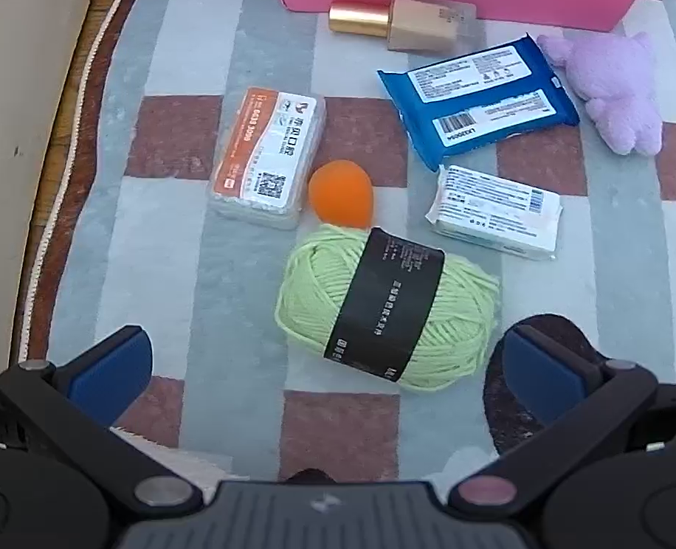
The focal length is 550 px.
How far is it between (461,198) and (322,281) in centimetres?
11.5

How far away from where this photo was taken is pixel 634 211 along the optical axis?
14.05 inches

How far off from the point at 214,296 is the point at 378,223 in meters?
0.12

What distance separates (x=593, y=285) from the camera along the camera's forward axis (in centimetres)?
34.6

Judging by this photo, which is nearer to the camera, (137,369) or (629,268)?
(137,369)

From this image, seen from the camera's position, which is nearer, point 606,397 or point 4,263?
point 606,397

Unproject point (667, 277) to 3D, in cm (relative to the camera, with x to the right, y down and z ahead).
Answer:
(23.5, 0.9, 34.5)

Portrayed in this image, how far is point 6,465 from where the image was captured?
0.06 meters

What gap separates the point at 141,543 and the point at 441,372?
9.41 inches

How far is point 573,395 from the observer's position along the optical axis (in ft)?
0.33

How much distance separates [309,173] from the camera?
367 millimetres

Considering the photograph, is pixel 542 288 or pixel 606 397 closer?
pixel 606 397

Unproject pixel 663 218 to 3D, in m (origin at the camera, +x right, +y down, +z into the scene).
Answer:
(0.241, -0.034, 0.356)

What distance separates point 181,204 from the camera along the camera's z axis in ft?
1.19

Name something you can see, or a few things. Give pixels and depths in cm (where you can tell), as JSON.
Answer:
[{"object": "white packet", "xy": [498, 208], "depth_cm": 33.7}, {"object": "green yarn ball", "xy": [386, 312], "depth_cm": 27.4}, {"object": "foundation bottle", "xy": [406, 20], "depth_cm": 35.9}, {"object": "clear orange-labelled case", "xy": [268, 158]}, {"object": "purple plush toy", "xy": [612, 88], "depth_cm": 34.4}, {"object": "orange sponge", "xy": [340, 192], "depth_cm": 33.0}]

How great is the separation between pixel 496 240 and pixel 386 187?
82mm

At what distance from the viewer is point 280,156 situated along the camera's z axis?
1.101ft

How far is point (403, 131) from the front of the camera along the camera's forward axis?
14.69 inches
